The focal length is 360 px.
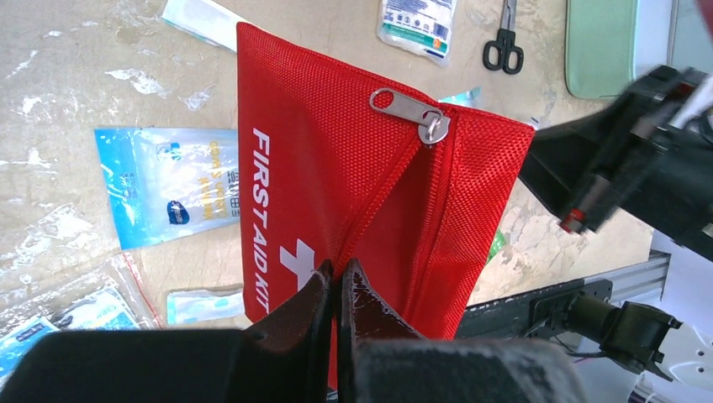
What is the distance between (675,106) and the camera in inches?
7.37

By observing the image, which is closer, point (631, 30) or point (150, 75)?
point (150, 75)

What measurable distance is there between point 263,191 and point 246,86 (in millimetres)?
48

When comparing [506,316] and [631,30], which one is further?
[506,316]

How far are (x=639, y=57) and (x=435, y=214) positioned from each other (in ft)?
2.038

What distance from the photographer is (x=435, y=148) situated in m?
0.111

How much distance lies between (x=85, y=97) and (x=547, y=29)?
0.499 meters

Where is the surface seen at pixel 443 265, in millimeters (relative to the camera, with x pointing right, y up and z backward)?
(29, -22, -129)

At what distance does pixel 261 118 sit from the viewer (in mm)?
156

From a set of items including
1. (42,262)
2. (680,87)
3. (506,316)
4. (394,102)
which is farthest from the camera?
(506,316)

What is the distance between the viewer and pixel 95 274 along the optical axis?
0.912 feet

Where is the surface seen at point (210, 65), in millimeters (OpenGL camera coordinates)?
(-123, 114, -293)

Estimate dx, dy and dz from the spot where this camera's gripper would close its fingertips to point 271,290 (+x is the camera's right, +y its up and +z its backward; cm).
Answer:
(-4.1, -2.2, -4.8)

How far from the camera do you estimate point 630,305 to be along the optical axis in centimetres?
49.6

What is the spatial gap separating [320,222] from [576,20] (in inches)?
19.07

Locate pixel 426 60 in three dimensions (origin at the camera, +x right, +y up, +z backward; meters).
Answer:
(0.069, 0.154, -0.382)

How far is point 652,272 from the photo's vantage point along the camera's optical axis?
69.5 centimetres

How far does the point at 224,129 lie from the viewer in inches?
12.00

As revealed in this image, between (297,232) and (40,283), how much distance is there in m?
0.243

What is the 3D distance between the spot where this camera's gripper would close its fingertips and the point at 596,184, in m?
0.171

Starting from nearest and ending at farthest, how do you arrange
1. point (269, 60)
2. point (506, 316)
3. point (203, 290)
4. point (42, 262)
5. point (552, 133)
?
point (269, 60) → point (552, 133) → point (42, 262) → point (203, 290) → point (506, 316)

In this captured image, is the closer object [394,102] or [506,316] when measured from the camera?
[394,102]

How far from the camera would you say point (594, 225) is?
226mm

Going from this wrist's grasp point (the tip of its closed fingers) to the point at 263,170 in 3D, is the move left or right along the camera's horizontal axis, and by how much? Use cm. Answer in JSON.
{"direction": "left", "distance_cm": 3.8}

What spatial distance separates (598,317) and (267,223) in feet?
1.801

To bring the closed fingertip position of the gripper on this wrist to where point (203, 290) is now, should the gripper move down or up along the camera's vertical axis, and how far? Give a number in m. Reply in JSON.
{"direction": "down", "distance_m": 0.052}

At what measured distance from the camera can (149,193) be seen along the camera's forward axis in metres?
0.283
